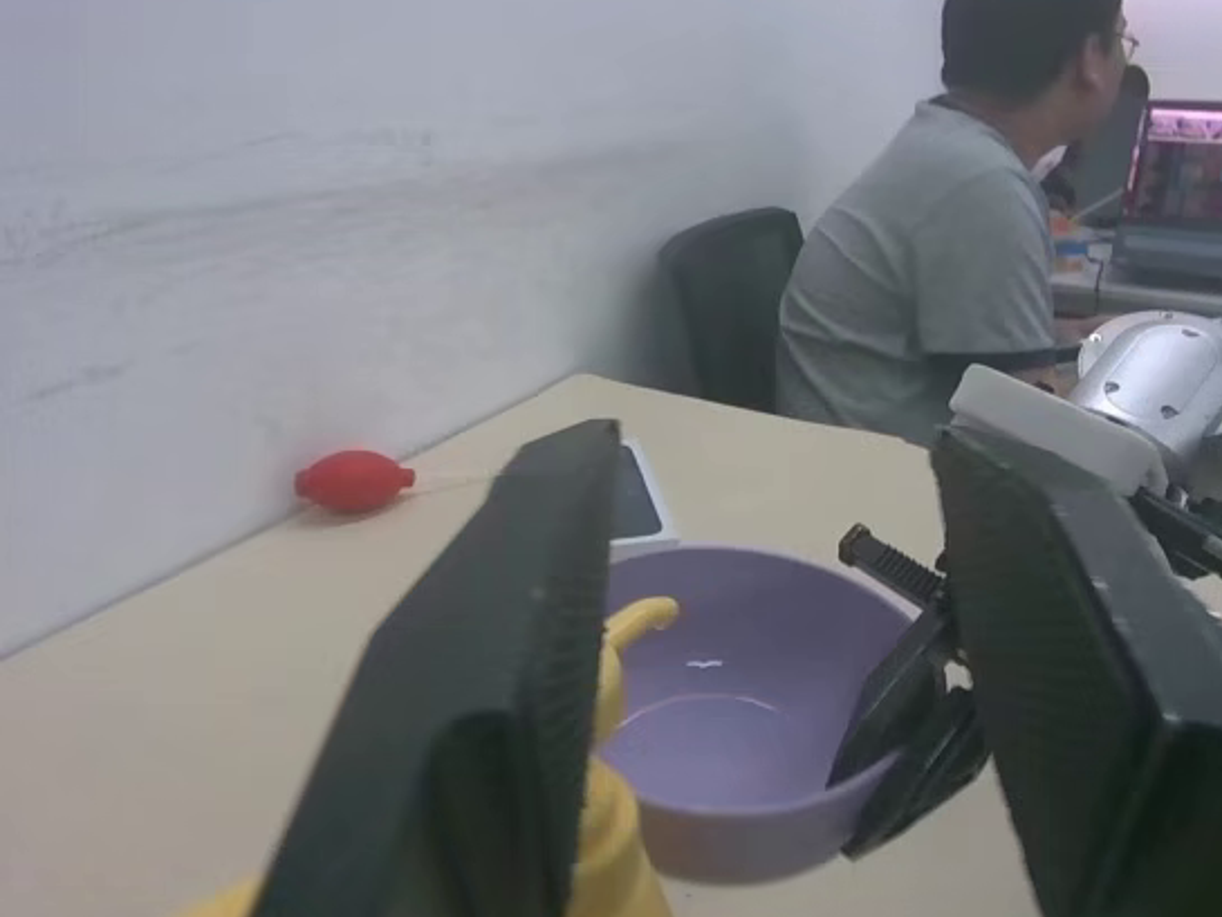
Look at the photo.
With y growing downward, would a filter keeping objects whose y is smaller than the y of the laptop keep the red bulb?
no
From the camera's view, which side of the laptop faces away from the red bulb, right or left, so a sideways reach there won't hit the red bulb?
right
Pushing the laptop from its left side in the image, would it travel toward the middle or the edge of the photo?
the edge
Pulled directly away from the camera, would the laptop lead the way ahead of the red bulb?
yes
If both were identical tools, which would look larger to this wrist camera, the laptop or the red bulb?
the red bulb
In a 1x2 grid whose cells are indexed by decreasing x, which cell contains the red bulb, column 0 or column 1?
column 1
